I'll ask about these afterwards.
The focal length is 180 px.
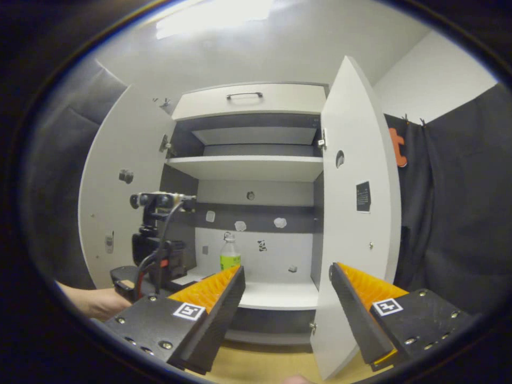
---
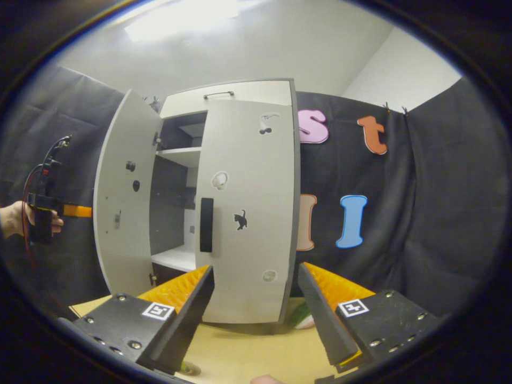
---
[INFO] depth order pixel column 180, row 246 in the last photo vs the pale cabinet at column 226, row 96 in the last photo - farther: Pixel column 180, row 246 in the last photo.
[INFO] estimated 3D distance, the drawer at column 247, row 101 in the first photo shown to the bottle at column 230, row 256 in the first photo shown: 529 mm.
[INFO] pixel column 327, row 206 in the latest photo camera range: 833 mm.
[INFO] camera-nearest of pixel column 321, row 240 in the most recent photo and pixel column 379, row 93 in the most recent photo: Pixel column 321, row 240 in the most recent photo.
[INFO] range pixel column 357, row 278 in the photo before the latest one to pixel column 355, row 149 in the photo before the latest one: 206 mm.
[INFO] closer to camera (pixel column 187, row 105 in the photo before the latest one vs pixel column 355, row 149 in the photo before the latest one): Pixel column 355, row 149 in the photo before the latest one.
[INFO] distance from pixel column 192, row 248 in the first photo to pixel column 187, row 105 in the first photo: 645 mm.
